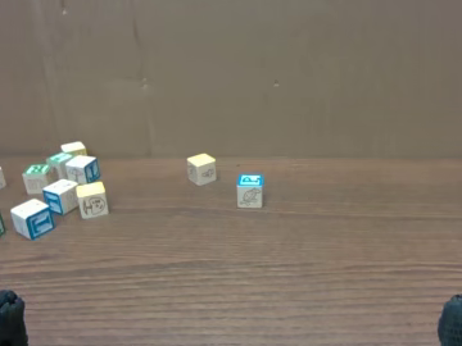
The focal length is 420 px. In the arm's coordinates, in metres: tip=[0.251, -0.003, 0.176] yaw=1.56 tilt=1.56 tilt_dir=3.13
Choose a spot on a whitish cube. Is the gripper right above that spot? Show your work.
Whitish cube: pixel (34, 222)
Going straight down, the gripper lands: below the picture
Offset right in the picture ≈ -0.233 m
Offset up in the picture ≈ 0.309 m
Picture right, in the arm's axes = (cos(yaw), sin(yaw)) = (cos(1.56), sin(1.56)) = (0.011, 1.000)
Picture up, in the arm's axes = (-sin(yaw), cos(yaw)) = (-1.000, 0.011)
Move = offset right × picture right + offset up × picture up = -0.233 × (0.011, 1.000) + 0.309 × (-1.000, 0.011) = (-0.312, -0.230) m
Target = tip + move = (0.251, -0.003) + (-0.312, -0.230) = (-0.061, -0.233) m
Length of the move = √((-0.312)² + (-0.230)²) = 0.388 m
Lined up (within 0.02 m)? 0.388 ≥ 0.02, so no
